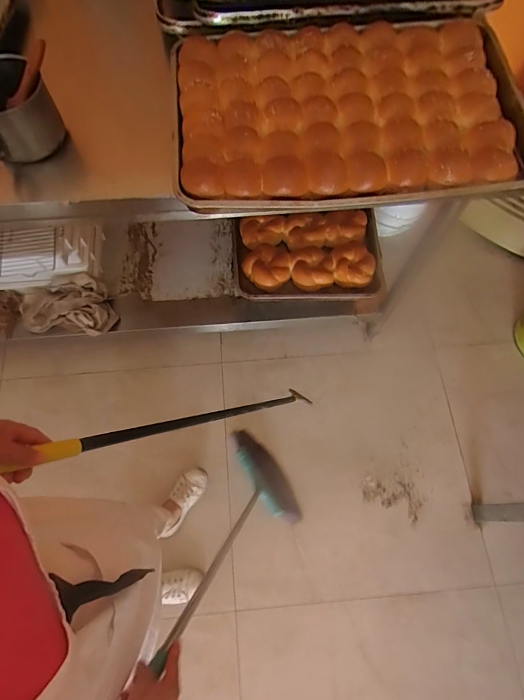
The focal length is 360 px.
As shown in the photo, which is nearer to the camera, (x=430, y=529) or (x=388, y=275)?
(x=430, y=529)

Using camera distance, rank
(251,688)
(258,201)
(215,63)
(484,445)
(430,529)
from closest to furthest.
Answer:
1. (258,201)
2. (215,63)
3. (251,688)
4. (430,529)
5. (484,445)

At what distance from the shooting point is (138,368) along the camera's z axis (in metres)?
1.360

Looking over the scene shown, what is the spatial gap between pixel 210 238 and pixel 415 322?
817 mm

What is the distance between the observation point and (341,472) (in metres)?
1.177

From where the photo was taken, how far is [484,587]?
1.008m

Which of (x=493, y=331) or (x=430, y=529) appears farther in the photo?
(x=493, y=331)

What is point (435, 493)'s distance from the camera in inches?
44.93

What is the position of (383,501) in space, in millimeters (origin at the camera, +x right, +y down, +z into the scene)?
(391, 490, 1137)

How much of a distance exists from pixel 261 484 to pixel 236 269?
64.6 centimetres

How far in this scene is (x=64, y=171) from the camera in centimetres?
71.1

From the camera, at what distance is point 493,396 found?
1.282 meters

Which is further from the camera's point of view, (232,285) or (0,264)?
(232,285)

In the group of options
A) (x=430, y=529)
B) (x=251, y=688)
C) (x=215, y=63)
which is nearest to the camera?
(x=215, y=63)

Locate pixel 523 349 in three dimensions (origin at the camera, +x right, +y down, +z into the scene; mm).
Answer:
(889, 2, 1246)

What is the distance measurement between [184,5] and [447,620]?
1.560 meters

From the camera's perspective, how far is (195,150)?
0.575 metres

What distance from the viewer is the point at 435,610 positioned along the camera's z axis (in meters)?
1.000

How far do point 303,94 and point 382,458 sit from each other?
1012 mm

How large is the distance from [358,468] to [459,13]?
1098mm

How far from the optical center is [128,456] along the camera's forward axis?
1147 mm

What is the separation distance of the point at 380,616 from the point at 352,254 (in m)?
1.039

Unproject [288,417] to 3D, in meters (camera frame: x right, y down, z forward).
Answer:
(0.091, 0.238, 1.238)
